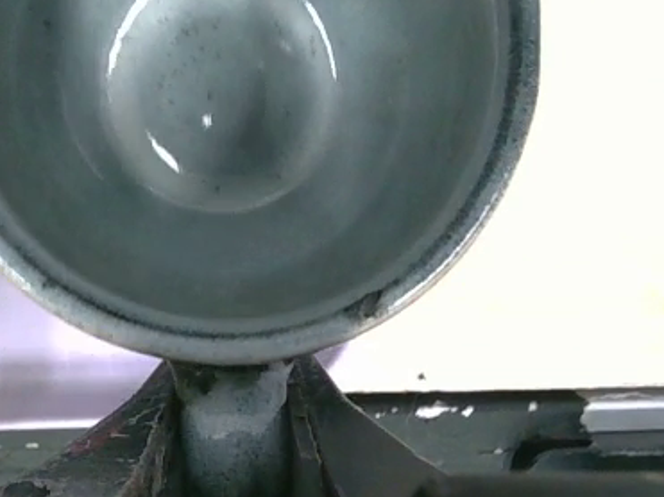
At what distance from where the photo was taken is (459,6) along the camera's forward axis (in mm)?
107

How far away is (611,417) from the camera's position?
0.223 meters

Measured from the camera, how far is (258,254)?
0.116 m

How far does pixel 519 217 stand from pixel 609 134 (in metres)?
0.033

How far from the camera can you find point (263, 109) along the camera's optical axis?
131mm

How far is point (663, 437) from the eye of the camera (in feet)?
0.745

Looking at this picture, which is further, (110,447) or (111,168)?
(111,168)

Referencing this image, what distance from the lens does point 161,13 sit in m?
0.126

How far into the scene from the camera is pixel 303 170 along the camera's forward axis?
0.426 ft

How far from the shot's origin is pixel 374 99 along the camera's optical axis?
12.5cm

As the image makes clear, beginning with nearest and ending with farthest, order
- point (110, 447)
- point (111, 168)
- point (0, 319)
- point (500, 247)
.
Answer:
1. point (110, 447)
2. point (111, 168)
3. point (0, 319)
4. point (500, 247)

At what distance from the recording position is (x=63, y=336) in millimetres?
179

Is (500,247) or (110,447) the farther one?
(500,247)

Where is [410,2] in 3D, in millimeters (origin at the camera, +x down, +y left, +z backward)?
(-40, -12, -116)

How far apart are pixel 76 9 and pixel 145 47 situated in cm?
1.5

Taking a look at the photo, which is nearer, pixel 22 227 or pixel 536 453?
pixel 22 227

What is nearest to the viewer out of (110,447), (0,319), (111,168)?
(110,447)

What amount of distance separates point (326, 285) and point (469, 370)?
0.389 ft

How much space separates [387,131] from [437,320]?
0.311 feet

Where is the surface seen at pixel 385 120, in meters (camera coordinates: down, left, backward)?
(-0.022, -0.009, -0.122)

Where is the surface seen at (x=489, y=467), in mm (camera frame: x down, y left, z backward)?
(68, -48, -218)

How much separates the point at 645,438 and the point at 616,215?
7.3 cm

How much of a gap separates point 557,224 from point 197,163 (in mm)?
115
